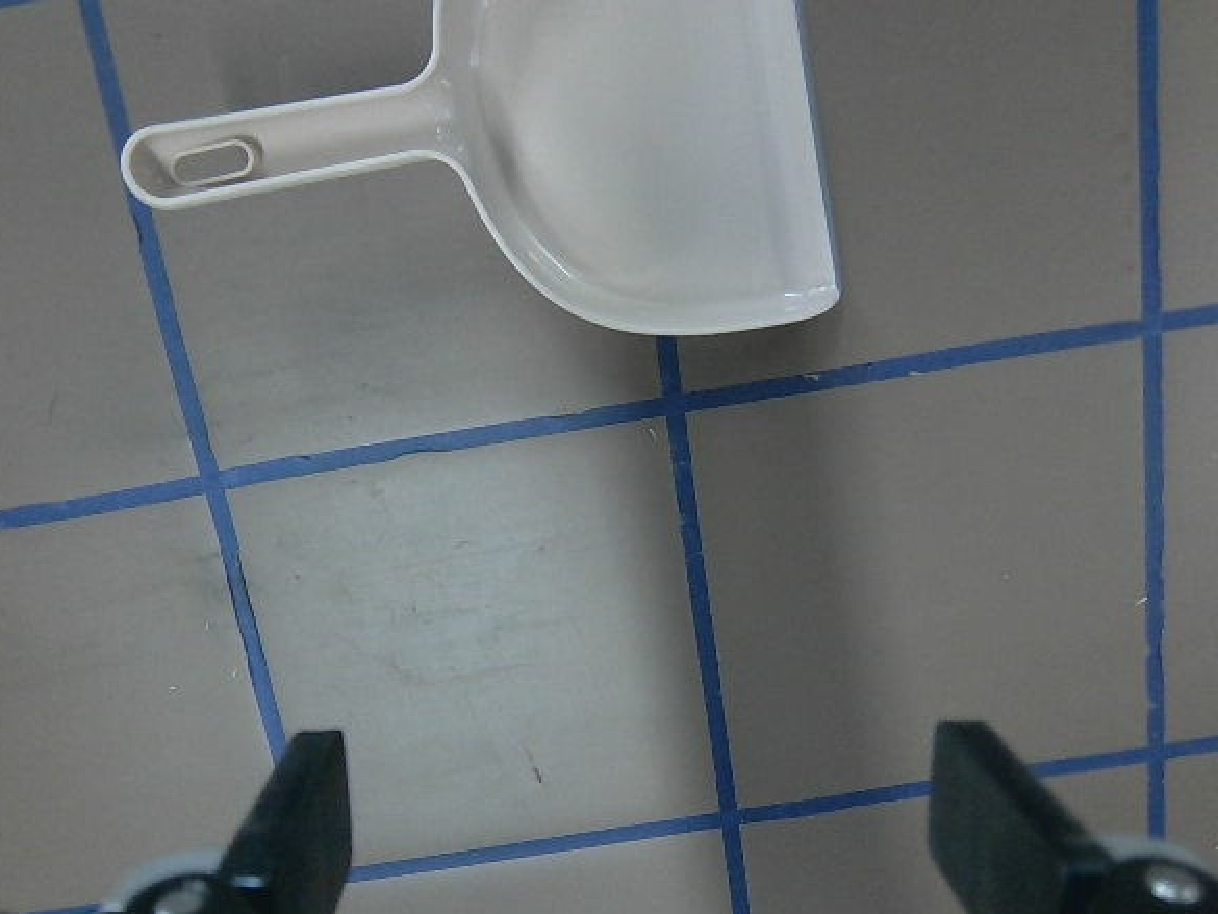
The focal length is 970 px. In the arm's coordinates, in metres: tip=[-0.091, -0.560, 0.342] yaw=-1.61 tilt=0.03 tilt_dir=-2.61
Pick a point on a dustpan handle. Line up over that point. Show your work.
Dustpan handle: at (221, 157)
Where the gripper would land: (593, 416)
Error right in the image ≈ -0.146 m
Error up in the image ≈ 0.117 m
Image right, in the arm's axes = (cos(yaw), sin(yaw)) = (cos(-1.61), sin(-1.61)) = (-0.039, -0.999)
Image up, in the arm's axes = (-sin(yaw), cos(yaw)) = (0.999, -0.039)
Move = error right × image right + error up × image up = -0.146 × (-0.039, -0.999) + 0.117 × (0.999, -0.039) = (0.123, 0.141) m
Goal = tip + move = (-0.091, -0.560) + (0.123, 0.141) = (0.032, -0.419) m
Distance to move = √(0.123² + 0.141²) = 0.187 m
Lined up before moving (within 0.02 m)? 0.187 ≥ 0.02, so no
